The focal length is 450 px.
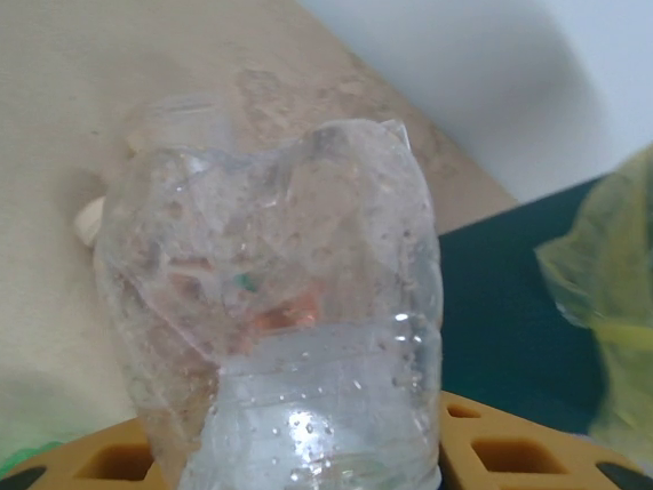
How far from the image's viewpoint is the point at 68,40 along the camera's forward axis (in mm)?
290

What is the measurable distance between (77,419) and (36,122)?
0.177 metres

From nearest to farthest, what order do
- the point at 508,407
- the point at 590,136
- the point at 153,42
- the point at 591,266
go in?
the point at 591,266, the point at 153,42, the point at 508,407, the point at 590,136

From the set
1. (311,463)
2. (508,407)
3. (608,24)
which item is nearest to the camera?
(311,463)

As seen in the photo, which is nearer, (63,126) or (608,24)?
(63,126)

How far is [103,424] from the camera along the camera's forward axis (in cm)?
25.1

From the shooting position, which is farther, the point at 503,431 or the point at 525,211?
the point at 525,211

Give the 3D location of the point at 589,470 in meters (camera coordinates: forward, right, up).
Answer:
(0.059, 0.035, -0.030)

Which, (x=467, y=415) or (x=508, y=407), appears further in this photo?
(x=508, y=407)

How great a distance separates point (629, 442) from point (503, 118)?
48.9 centimetres

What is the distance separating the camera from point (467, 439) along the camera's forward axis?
6.9 centimetres

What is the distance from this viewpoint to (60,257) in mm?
255

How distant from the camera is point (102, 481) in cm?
6.0

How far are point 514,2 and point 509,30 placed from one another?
0.115 ft

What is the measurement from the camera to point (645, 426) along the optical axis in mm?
274

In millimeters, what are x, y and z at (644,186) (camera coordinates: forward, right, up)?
(301, 211, 39)

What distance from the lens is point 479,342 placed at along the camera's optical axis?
377 millimetres

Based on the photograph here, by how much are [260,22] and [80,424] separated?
37.8cm

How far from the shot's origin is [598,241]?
0.306 m

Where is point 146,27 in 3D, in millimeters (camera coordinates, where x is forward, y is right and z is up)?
(337, -138, 167)

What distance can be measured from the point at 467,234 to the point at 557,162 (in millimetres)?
402

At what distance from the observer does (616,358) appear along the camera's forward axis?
0.940ft

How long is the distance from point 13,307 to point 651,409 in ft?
1.235
